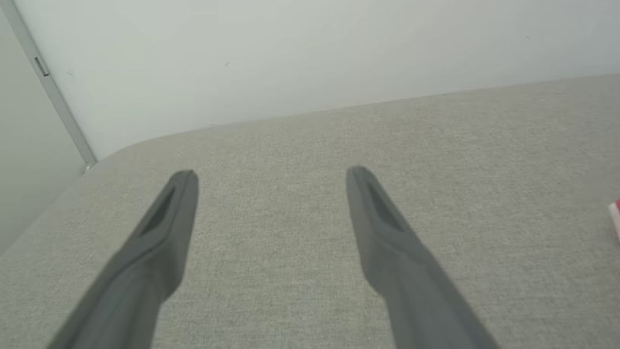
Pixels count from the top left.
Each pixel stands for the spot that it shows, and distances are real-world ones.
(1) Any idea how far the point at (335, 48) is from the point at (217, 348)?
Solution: around 52.1cm
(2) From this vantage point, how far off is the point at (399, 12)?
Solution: around 58.9cm
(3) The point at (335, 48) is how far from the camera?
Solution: around 62.9cm
